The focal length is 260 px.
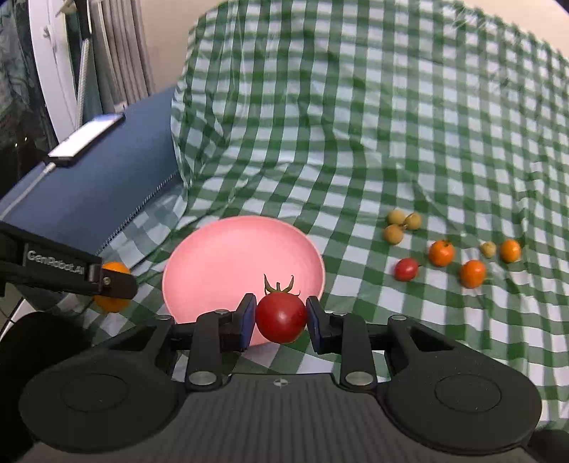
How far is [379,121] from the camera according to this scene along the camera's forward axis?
485mm

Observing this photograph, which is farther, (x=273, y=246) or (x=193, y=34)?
(x=193, y=34)

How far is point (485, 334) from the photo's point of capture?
240 mm

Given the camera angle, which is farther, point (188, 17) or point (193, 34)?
point (188, 17)

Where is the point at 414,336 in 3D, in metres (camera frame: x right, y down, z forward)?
(0.046, 0.034, 0.079)

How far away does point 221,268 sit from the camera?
338 mm

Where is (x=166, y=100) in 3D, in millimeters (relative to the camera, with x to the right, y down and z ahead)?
(-241, -283, 456)

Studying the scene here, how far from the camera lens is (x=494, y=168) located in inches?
16.08

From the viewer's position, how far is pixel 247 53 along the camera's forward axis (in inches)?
20.45

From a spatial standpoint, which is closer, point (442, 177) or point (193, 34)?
point (442, 177)

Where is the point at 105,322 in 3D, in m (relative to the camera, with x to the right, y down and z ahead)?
(-0.224, 0.106, 0.268)

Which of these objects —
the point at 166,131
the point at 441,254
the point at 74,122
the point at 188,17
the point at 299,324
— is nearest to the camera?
the point at 299,324

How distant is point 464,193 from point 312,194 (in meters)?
0.296

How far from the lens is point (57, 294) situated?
0.236 m

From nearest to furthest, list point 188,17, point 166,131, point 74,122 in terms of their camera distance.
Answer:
point 166,131
point 188,17
point 74,122

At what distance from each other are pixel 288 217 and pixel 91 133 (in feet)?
1.178

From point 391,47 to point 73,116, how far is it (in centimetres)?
113.5

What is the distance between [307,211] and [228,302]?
20.2 cm

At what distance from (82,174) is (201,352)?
358 mm

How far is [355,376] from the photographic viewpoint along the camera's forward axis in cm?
5.8

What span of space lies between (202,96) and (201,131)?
0.334 feet

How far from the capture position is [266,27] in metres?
0.494

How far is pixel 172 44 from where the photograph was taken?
732mm
